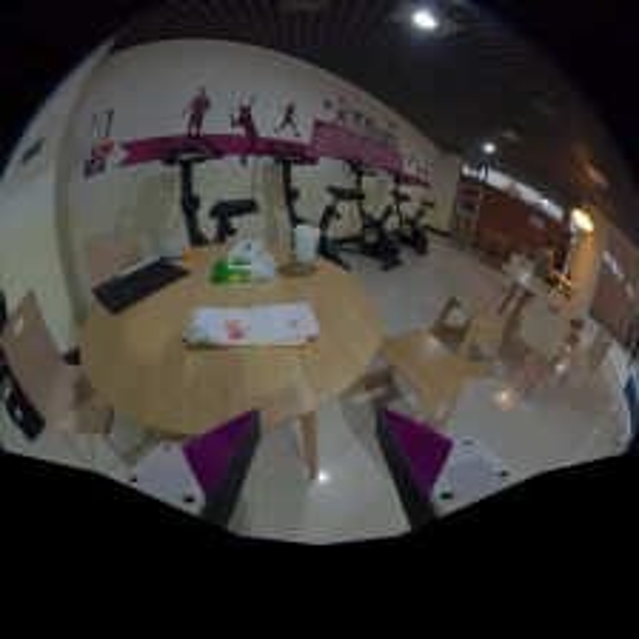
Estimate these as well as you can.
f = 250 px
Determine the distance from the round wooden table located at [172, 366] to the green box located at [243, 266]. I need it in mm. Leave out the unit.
417

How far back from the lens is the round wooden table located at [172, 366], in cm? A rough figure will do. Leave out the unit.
42

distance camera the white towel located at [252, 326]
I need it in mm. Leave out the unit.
542

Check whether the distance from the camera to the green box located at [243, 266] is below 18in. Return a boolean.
False

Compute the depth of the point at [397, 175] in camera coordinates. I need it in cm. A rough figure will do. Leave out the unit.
398

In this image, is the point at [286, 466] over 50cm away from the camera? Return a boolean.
True

